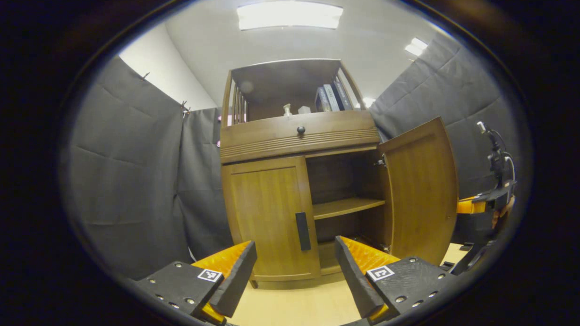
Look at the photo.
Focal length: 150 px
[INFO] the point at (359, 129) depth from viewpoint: 51.8 centimeters.
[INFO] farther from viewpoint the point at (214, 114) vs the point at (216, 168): The point at (214, 114).
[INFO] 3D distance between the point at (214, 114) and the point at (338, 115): 118.0 centimeters.
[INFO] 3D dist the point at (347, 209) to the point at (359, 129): 34.1 centimeters.
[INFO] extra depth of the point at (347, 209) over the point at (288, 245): 6.8 centimeters.
